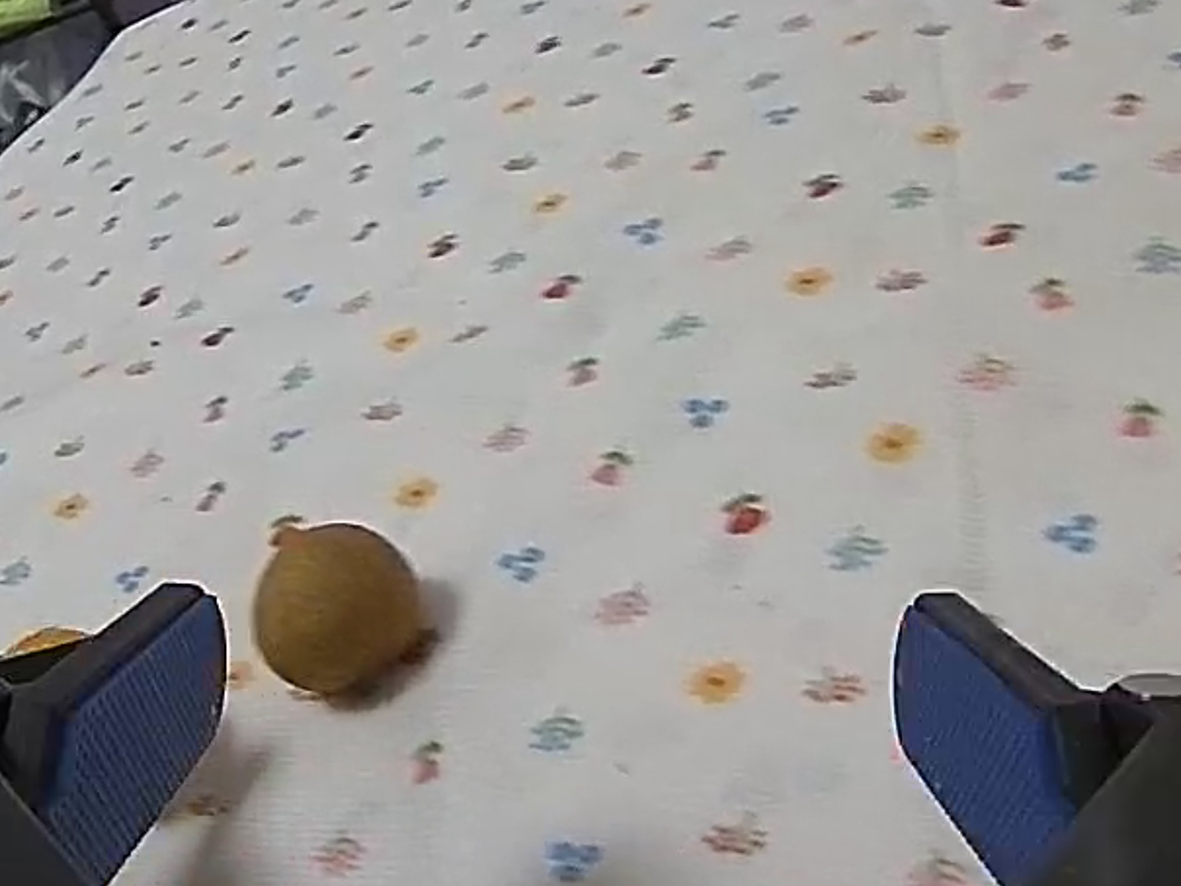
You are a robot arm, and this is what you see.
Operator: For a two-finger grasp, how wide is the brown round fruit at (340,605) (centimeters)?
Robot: 3.0
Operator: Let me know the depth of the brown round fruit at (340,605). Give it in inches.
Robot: 8.8
